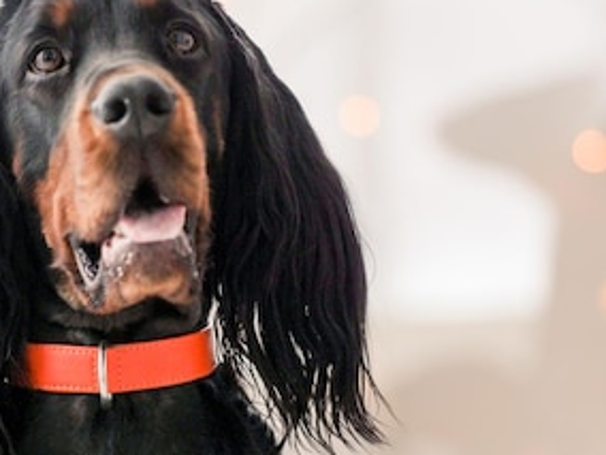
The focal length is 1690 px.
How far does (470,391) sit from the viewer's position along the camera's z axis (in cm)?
368

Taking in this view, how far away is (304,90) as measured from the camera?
359cm

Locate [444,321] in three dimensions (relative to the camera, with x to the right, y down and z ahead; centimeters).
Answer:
(31, 20, 368)

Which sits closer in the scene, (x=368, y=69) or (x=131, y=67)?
(x=131, y=67)

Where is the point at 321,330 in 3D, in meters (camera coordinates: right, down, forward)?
(0.02, 0.09, 1.42)

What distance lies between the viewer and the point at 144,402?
1.32 meters

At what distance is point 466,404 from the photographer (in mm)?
3673

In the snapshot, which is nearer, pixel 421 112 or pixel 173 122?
pixel 173 122

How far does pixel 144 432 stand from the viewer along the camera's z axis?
4.32 feet

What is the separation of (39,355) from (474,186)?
2397mm

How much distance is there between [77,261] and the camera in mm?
1287

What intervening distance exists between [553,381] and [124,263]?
2.57 metres

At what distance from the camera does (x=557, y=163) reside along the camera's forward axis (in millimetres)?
3630

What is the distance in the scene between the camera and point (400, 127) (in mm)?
3633

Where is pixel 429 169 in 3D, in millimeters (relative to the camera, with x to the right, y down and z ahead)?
(272, -123, 3633)

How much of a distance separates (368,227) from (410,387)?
0.37 meters

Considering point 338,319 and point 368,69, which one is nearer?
point 338,319

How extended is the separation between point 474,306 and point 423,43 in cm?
58

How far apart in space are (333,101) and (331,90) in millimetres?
24

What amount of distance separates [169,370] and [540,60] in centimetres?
249

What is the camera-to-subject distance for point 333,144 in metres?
3.59
